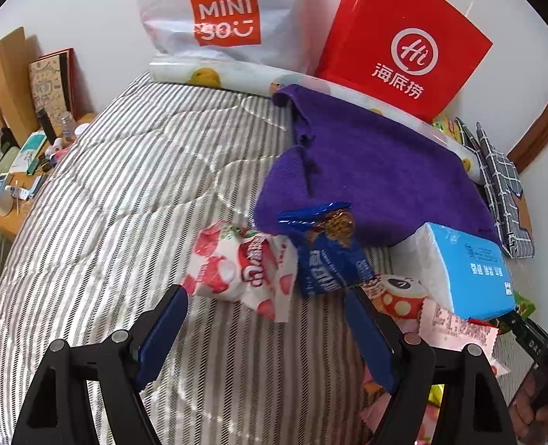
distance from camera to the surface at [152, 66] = 9.8 inches
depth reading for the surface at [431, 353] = 2.4 inches
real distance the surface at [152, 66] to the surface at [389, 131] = 14.1 inches
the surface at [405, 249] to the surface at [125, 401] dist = 8.5 inches
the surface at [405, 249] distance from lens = 7.4 inches
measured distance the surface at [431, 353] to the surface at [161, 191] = 8.1 inches
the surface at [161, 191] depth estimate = 7.2 inches
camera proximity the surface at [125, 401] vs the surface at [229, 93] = the surface at [125, 401]
